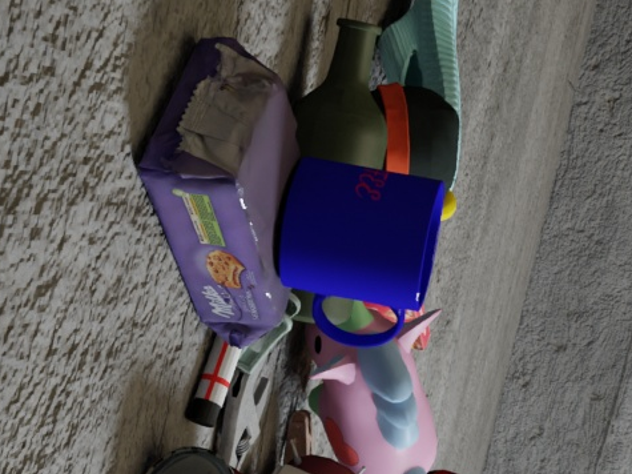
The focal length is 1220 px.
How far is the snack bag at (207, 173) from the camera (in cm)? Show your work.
Opposite edges: (227, 37), (211, 330)
Physical size ≈ 17.4 cm
Size in pixels = sqrt((227 - 211)^2 + (330 - 37)^2) = 293 px
Depth = focal length * physical size / size in pixels = 1220 * 17.4 / 293 = 72.5 cm
